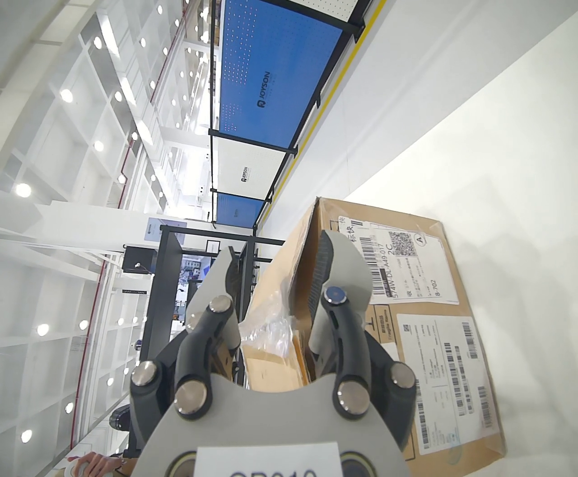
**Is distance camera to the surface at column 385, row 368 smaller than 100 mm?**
Yes.

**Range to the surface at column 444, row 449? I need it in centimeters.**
14.3 cm.

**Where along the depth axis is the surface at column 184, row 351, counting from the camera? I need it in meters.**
0.068 m.

